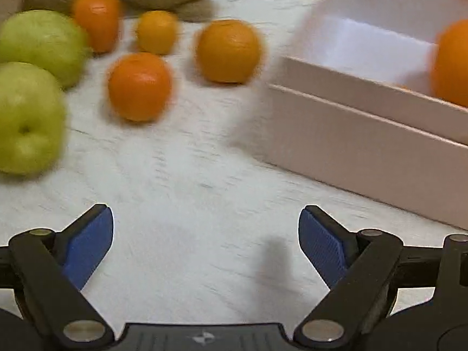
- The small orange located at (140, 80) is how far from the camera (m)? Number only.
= 0.229
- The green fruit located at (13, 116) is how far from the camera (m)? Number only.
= 0.183
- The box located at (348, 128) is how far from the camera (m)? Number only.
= 0.178
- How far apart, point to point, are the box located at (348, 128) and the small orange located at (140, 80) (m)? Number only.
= 0.118
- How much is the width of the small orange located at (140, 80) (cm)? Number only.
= 3.8
